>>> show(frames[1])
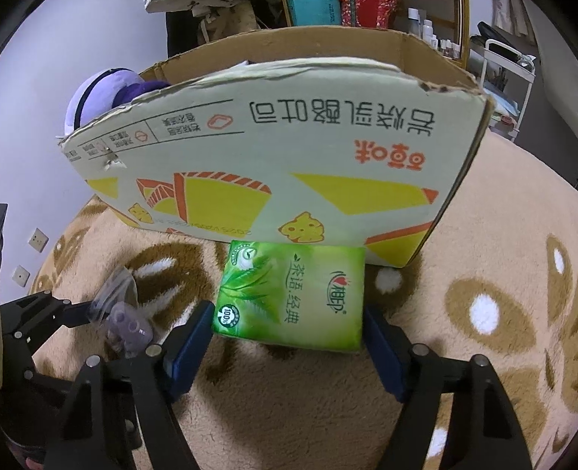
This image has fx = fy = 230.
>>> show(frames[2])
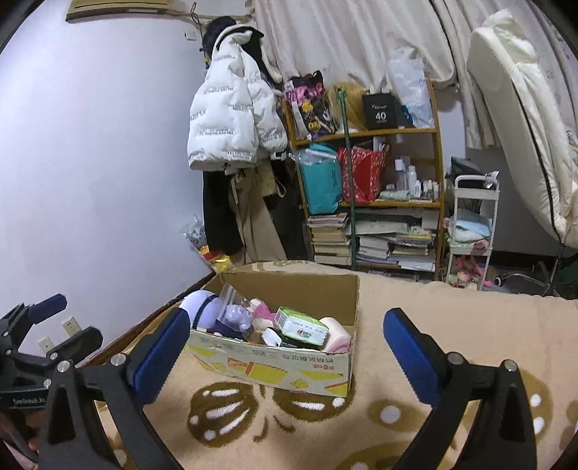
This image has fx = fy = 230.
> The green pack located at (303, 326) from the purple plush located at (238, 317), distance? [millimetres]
88 mm
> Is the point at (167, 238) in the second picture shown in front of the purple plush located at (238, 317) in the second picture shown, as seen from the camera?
no
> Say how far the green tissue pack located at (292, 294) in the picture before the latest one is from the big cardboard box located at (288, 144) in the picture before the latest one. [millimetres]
65 mm
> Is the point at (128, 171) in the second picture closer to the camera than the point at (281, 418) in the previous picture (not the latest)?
no
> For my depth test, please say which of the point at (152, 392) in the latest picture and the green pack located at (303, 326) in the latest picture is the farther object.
the green pack located at (303, 326) in the latest picture
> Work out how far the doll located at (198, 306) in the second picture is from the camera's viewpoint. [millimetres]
282 mm
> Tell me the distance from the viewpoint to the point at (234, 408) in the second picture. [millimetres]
256 mm
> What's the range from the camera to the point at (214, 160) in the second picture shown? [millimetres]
815 mm
